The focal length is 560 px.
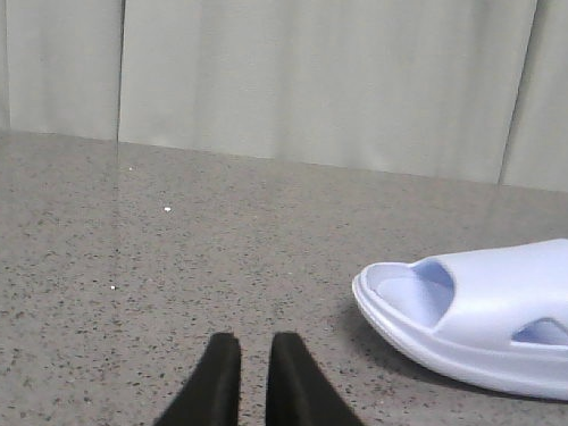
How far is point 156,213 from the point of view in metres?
0.441

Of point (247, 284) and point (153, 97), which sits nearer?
point (247, 284)

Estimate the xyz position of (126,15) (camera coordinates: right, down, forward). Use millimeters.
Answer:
(-162, -203, 571)

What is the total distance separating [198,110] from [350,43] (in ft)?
0.586

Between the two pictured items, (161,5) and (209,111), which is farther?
(209,111)

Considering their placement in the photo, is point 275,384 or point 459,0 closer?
point 275,384

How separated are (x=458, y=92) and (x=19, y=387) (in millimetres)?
531

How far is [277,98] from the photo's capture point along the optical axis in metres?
0.618

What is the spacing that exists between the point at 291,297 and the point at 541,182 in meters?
0.435

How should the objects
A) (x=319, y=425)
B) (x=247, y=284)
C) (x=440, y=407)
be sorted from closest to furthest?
(x=319, y=425) → (x=440, y=407) → (x=247, y=284)

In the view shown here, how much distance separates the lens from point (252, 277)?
1.185ft

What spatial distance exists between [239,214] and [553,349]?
25.7 centimetres

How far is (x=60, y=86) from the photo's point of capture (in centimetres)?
59.4

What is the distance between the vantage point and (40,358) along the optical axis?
25.7 centimetres

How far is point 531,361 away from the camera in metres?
0.277

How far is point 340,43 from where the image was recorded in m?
0.605

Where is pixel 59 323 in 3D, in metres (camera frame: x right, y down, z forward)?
(-0.116, 0.057, 0.285)

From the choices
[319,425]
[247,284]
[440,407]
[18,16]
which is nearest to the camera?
[319,425]

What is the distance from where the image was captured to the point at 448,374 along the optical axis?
0.913 feet

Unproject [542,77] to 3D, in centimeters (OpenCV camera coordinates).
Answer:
(27.5, -14.4, 61.7)

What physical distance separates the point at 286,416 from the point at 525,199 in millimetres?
588

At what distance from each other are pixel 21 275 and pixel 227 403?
281 mm

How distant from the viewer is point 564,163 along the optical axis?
2.138 ft
